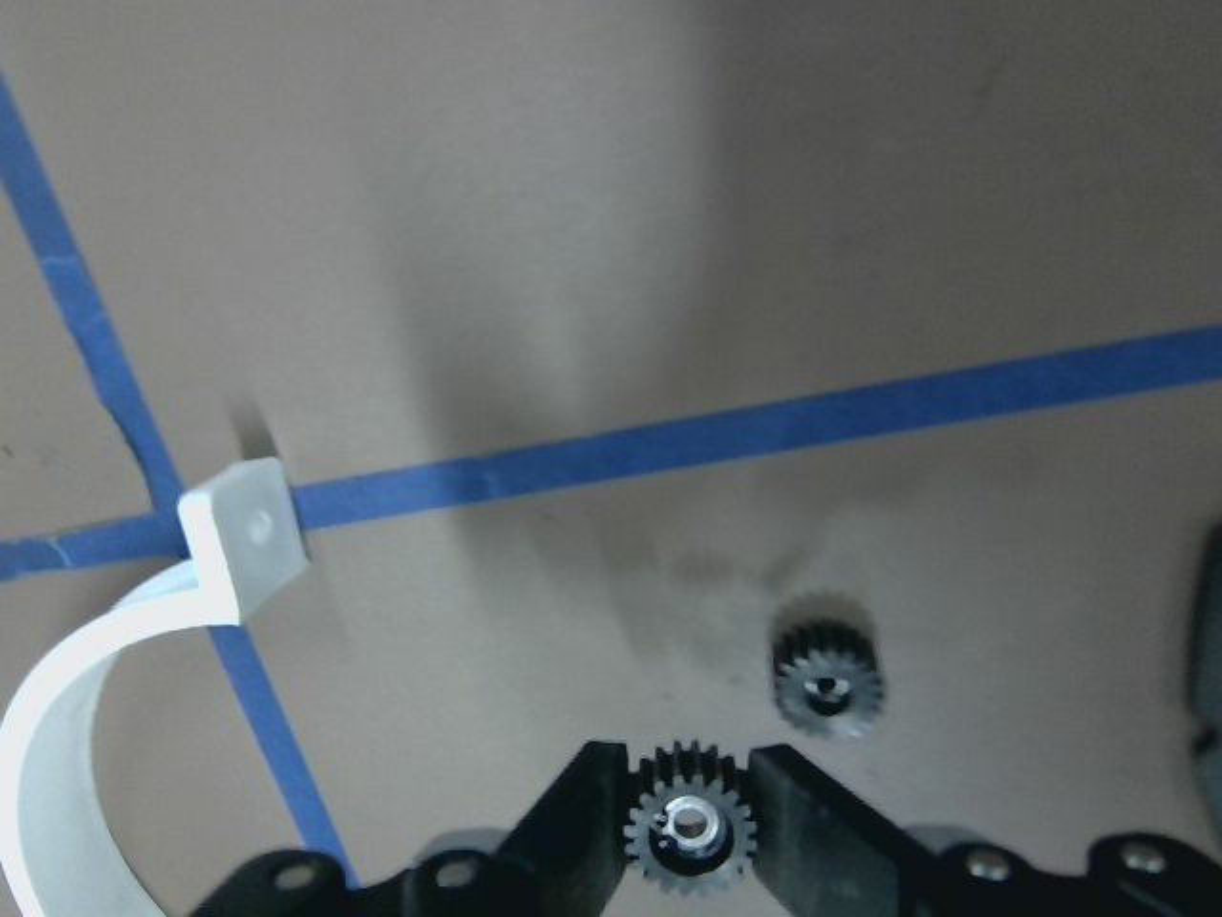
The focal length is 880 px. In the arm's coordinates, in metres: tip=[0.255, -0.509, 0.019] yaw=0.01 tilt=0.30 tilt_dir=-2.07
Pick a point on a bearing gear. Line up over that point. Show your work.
Bearing gear: at (825, 669)
Going straight down, the gripper lands at: (694, 691)
Offset right in the picture ~ 0.026 m
Offset up in the picture ~ 0.009 m
Picture right, in the arm's axes = (cos(yaw), sin(yaw)) = (cos(0.01), sin(0.01)) = (1.000, 0.010)
Picture up, in the arm's axes = (-sin(yaw), cos(yaw)) = (-0.010, 1.000)
Move = offset right * picture right + offset up * picture up = 0.026 * (1.000, 0.010) + 0.009 * (-0.010, 1.000) = (0.026, 0.009) m
Goal = tip + move = (0.255, -0.509) + (0.026, 0.009) = (0.281, -0.500) m
Distance to move = sqrt(0.026**2 + 0.009**2) = 0.028 m
Already lined up (within 0.02 m)? 0.028 >= 0.02, so no
